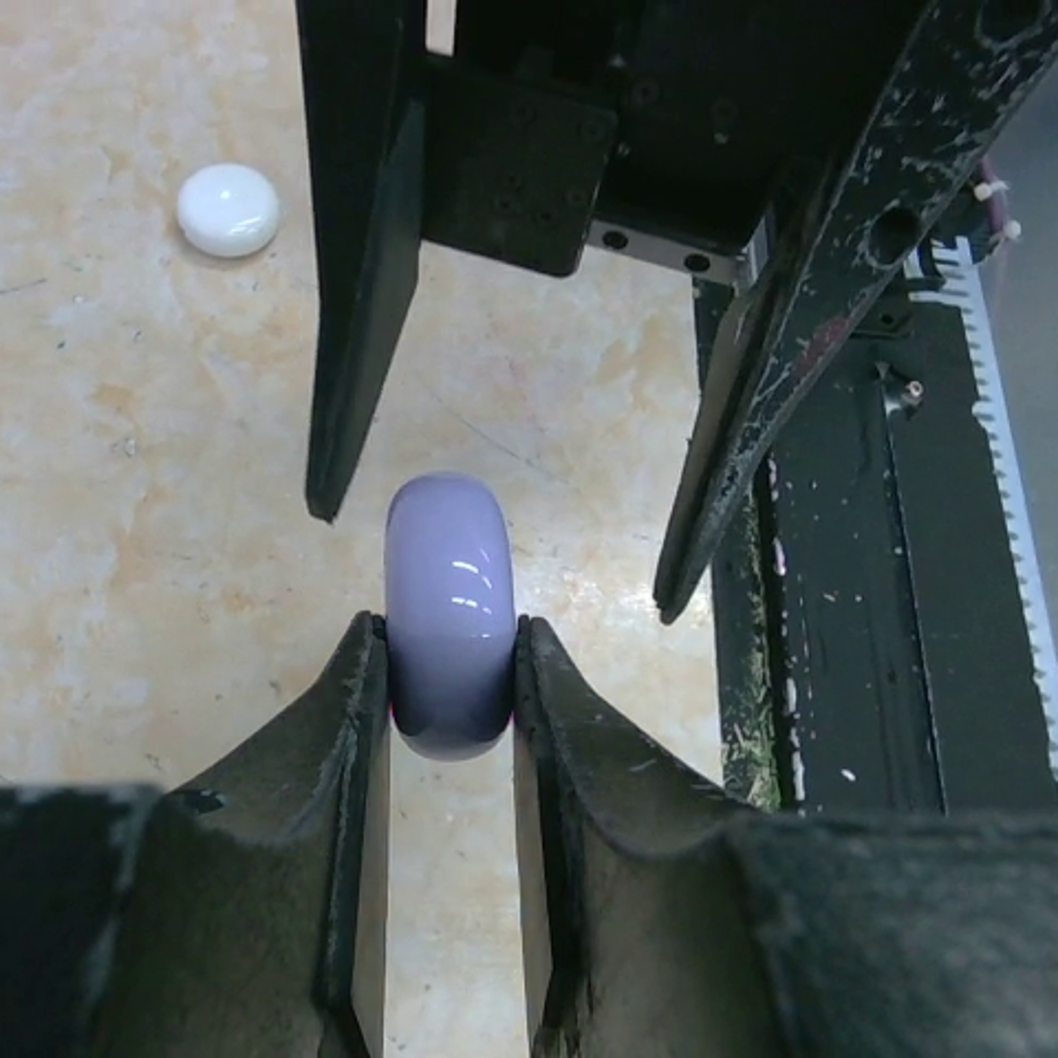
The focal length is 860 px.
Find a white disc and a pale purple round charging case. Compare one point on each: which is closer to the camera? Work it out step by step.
White disc: pixel (228, 210), depth ≈ 41.0 cm
Pale purple round charging case: pixel (448, 598), depth ≈ 12.7 cm
Compare the depths: 12.7 < 41.0
Closer: pale purple round charging case
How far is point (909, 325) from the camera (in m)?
0.443
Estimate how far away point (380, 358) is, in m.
0.184
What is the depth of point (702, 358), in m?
0.431
